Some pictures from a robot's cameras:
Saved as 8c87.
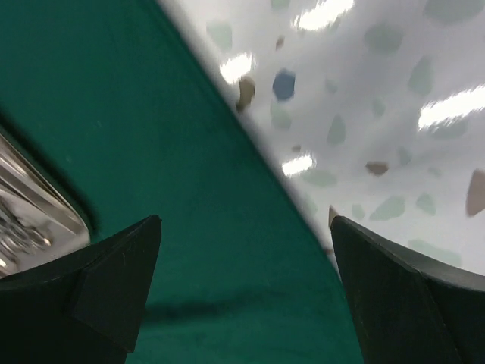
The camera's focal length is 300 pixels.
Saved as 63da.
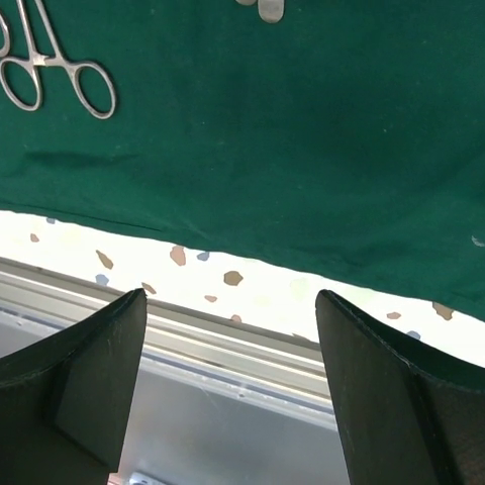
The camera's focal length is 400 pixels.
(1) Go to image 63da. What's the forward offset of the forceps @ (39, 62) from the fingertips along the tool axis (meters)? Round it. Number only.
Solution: 0.12
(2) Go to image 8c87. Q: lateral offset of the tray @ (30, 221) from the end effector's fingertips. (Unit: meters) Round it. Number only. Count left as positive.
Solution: +0.22
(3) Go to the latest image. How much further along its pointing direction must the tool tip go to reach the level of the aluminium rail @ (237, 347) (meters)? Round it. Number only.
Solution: 0.06
